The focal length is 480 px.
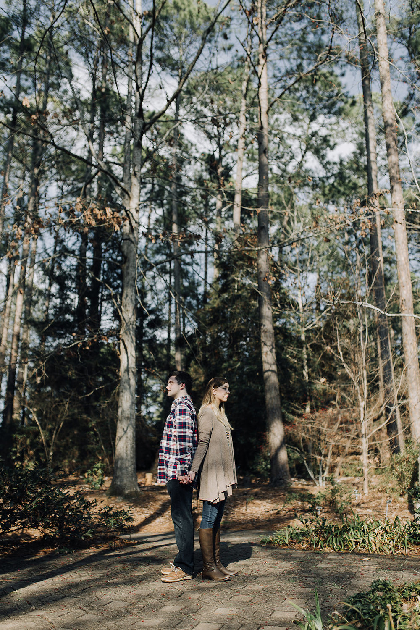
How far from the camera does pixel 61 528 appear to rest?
5.48 meters

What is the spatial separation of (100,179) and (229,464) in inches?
713

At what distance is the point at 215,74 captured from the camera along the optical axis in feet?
35.8

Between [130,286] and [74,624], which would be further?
[130,286]

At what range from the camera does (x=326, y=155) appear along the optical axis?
74.7 feet

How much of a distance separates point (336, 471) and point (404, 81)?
8017 millimetres

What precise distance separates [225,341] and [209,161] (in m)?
8.55

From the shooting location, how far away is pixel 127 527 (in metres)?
6.73

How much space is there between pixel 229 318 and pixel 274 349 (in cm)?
398

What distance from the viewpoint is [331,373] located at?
1534cm

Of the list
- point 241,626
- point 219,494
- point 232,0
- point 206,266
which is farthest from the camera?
point 206,266

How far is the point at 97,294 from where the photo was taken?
19453 millimetres

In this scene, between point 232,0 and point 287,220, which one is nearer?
point 232,0

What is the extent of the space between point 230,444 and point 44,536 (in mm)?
2725

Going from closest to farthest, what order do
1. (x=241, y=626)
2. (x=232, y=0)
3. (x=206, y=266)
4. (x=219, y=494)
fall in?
(x=241, y=626) → (x=219, y=494) → (x=232, y=0) → (x=206, y=266)

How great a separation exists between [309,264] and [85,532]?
551 inches

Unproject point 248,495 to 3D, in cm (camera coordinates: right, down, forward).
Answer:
(87, 412, 1084)

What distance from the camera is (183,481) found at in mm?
3873

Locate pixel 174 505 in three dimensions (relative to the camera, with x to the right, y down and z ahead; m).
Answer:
(-0.29, 1.60, 3.99)

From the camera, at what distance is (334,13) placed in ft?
28.4

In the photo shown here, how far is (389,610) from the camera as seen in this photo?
8.40 feet

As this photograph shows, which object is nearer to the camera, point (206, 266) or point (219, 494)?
point (219, 494)

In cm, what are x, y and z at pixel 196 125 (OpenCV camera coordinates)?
(-30, -431, 1080)
